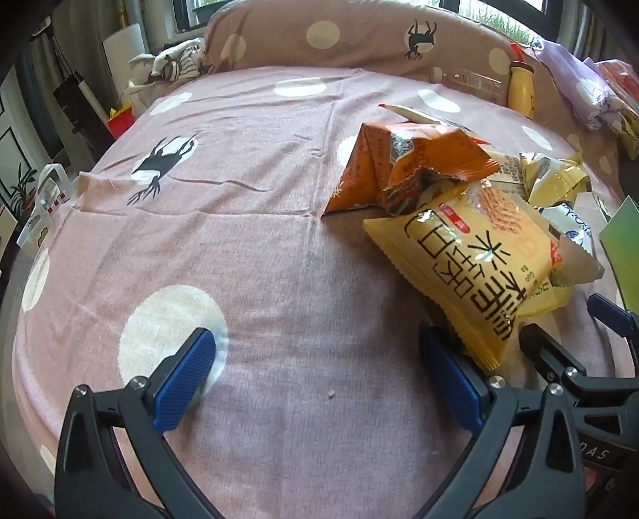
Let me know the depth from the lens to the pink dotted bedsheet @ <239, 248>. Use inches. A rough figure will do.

I'd estimate 5 inches.

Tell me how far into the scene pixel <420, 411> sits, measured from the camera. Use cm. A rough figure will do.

The camera is 8 centimeters from pixel <420, 411>.

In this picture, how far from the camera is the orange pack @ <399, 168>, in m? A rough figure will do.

About 0.09 meters.

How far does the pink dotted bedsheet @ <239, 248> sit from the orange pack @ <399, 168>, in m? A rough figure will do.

~0.09 meters

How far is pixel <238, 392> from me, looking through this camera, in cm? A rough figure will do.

I'd estimate 9 centimeters.

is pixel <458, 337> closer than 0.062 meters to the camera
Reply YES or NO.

NO

